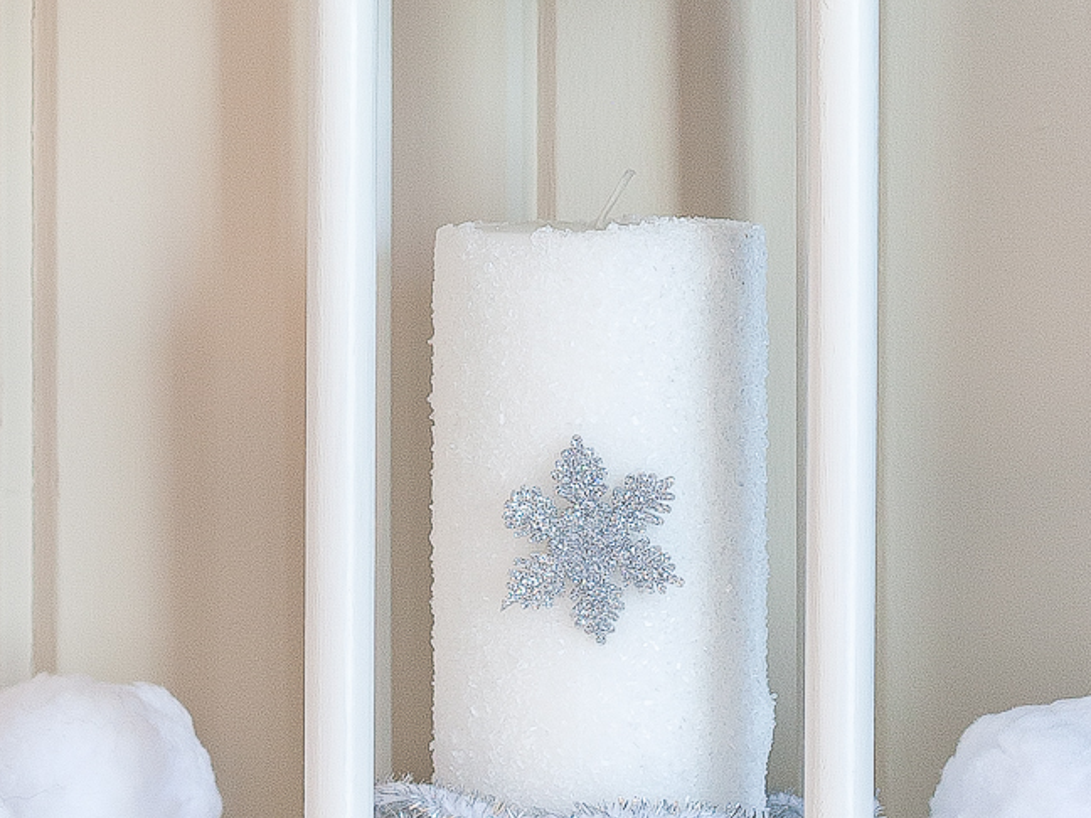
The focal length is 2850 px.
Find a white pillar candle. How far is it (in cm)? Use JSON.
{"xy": [635, 409], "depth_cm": 67.0}
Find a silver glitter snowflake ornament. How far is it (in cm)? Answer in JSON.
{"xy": [590, 541], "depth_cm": 66.6}
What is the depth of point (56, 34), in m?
0.774
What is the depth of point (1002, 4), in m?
0.772
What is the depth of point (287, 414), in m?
0.775
